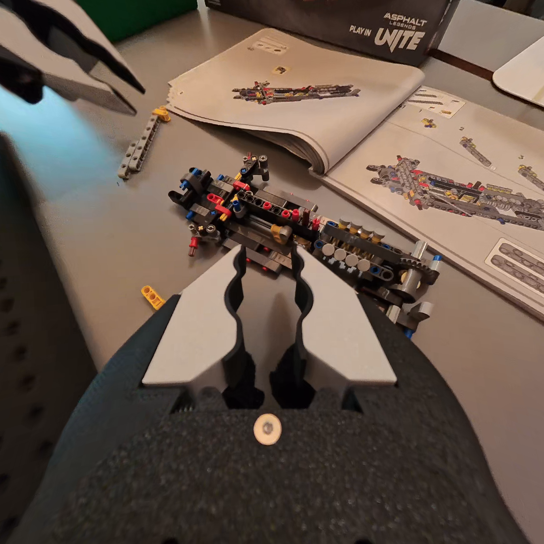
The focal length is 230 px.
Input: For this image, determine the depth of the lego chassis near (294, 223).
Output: around 17.1 cm
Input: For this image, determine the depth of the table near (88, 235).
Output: around 21.4 cm
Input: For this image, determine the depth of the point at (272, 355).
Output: around 16.1 cm
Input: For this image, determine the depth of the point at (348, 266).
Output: around 16.7 cm
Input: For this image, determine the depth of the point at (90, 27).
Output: around 19.6 cm
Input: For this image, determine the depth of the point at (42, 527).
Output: around 4.0 cm
